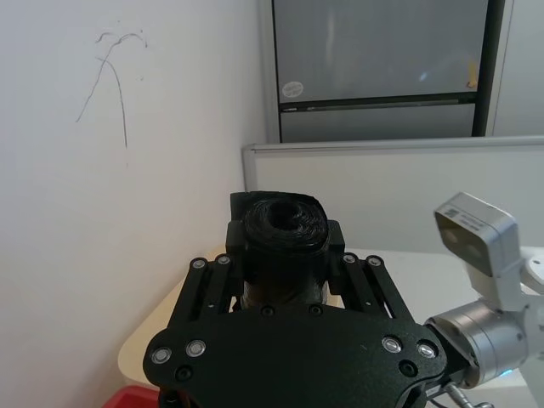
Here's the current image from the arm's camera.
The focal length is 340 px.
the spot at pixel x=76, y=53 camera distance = 34.3 cm
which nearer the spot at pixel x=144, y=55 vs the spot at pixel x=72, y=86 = the spot at pixel x=72, y=86
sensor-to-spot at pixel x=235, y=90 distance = 81.4 cm
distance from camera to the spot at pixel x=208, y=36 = 65.7 cm
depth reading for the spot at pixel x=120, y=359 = 39.7 cm
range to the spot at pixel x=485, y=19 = 99.7 cm
